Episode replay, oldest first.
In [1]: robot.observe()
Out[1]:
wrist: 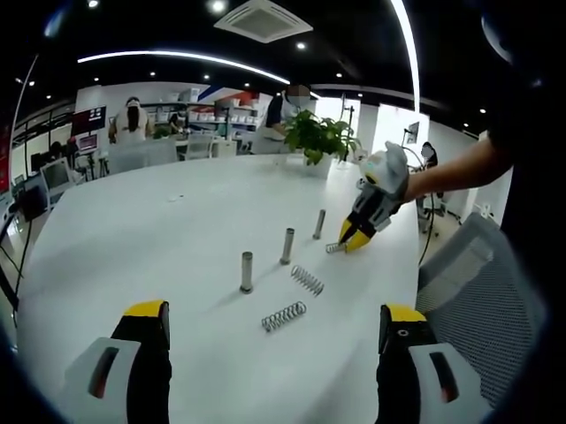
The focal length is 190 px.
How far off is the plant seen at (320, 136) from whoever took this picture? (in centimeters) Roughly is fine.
80 cm

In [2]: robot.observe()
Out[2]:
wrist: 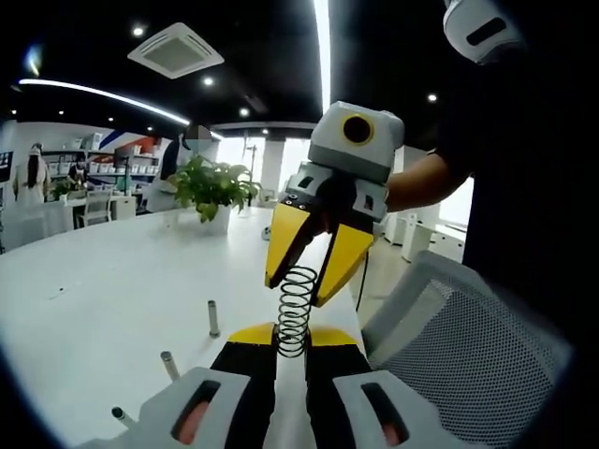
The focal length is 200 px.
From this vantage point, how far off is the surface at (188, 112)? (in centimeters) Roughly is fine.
379 cm

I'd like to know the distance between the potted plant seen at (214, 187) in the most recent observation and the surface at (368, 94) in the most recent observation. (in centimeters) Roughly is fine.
344 cm

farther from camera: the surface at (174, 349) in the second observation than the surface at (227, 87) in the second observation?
no

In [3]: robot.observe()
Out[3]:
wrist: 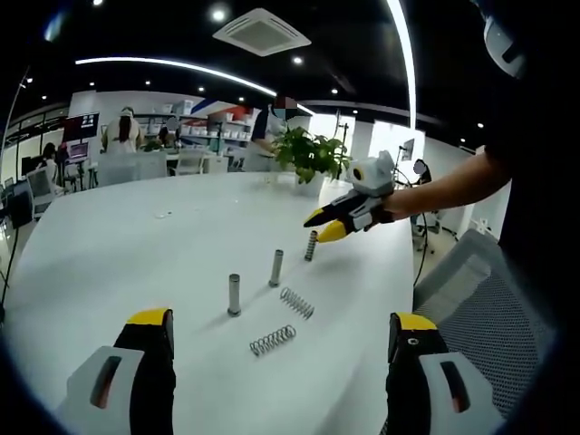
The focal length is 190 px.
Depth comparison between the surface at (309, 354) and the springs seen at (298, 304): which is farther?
the springs seen at (298, 304)

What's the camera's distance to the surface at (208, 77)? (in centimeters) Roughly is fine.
378 cm

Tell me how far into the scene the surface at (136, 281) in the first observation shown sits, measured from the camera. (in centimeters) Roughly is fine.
19 cm

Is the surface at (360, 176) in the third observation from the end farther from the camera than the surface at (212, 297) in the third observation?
yes

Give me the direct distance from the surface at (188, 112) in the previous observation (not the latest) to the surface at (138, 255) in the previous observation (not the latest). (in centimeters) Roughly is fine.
511 cm

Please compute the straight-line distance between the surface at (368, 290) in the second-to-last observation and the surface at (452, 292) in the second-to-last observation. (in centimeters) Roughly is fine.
216 cm

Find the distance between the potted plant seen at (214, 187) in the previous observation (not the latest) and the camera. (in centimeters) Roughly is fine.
73 cm

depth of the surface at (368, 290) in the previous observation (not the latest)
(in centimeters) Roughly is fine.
216 cm

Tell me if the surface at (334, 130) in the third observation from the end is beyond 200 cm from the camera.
no

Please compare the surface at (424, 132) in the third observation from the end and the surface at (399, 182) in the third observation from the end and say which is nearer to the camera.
the surface at (399, 182) in the third observation from the end

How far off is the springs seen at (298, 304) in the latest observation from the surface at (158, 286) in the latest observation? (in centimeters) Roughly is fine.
20 cm

